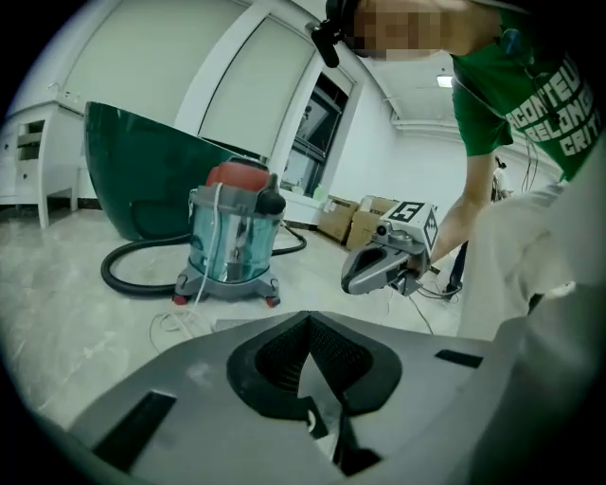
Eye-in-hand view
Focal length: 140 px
Q: the depth at the vacuum cleaner, in millimeters? Reply in plain English.
A: In this image, the depth of the vacuum cleaner is roughly 368 mm.
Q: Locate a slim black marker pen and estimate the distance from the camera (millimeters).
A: I can't find the slim black marker pen in this picture.
